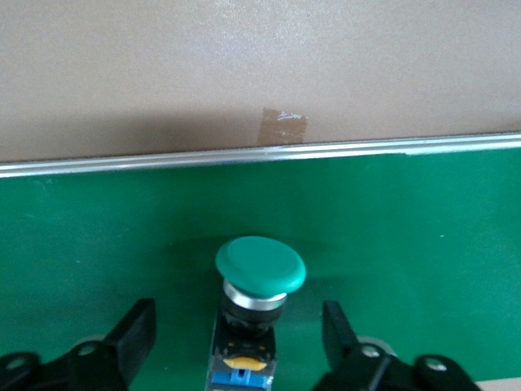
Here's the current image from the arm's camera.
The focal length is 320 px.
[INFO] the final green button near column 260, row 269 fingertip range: 0.043 metres
